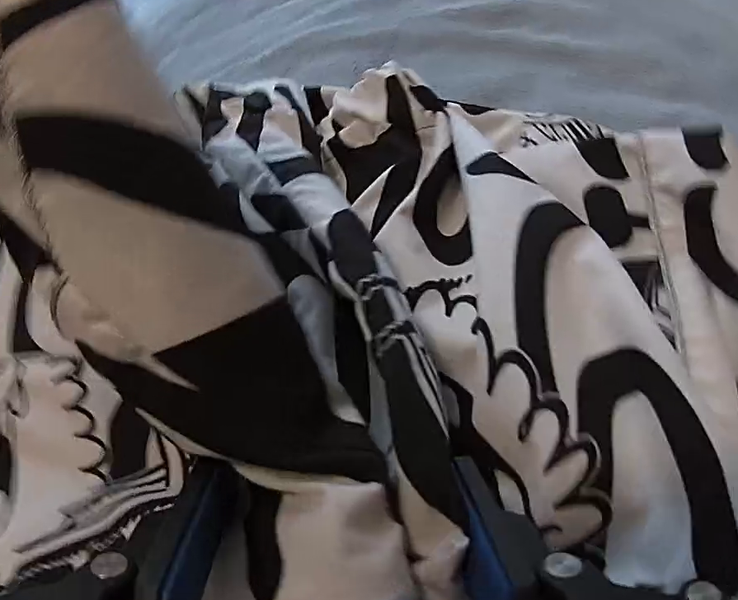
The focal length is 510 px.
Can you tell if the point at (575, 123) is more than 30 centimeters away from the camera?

no

